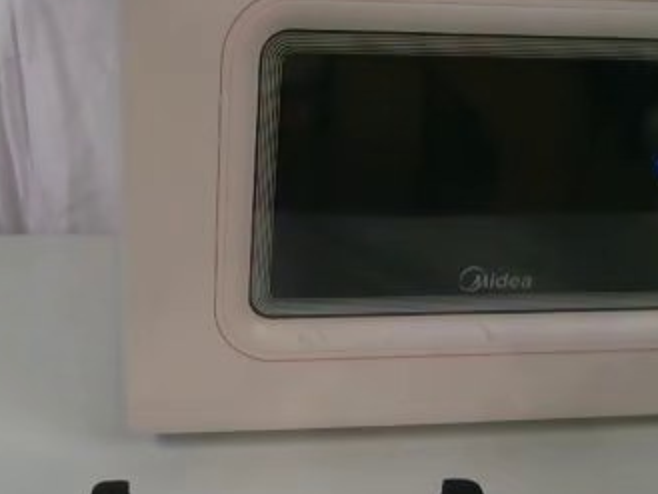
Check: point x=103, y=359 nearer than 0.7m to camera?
yes
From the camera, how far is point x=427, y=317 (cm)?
37.2
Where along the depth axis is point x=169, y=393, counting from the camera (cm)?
35.0
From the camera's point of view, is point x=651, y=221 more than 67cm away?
no
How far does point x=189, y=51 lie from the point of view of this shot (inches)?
11.4
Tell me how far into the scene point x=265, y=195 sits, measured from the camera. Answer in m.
0.325
